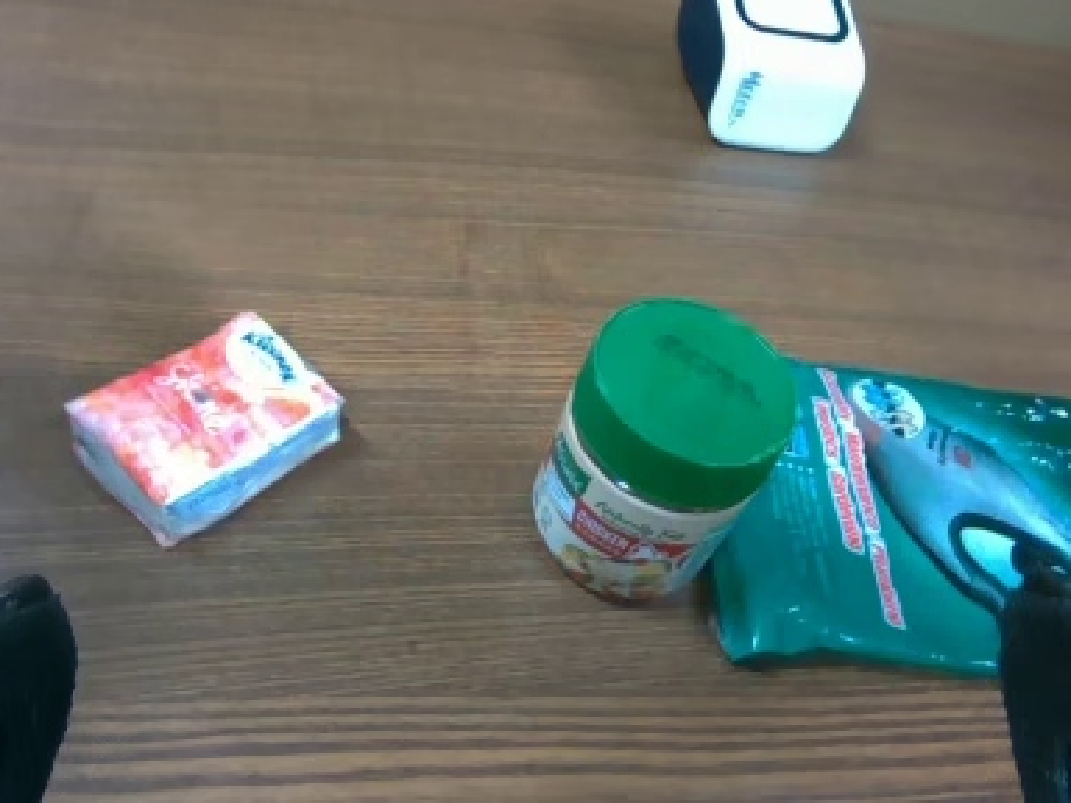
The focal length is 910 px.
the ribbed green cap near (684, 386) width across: 6.1 centimetres
